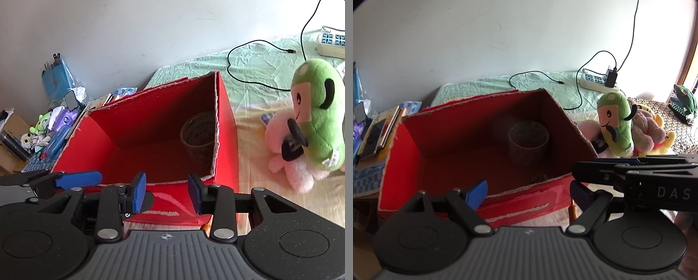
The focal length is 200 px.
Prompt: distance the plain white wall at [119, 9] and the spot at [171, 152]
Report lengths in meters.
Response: 0.568

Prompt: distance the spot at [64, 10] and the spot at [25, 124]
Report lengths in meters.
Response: 0.840

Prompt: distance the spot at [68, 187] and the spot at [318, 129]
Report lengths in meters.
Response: 0.286

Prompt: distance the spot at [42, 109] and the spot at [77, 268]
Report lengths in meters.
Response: 1.543

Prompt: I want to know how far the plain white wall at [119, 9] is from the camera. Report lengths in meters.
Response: 0.593

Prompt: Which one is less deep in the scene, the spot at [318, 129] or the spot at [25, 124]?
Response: spot at [318, 129]

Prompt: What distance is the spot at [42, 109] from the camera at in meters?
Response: 1.234

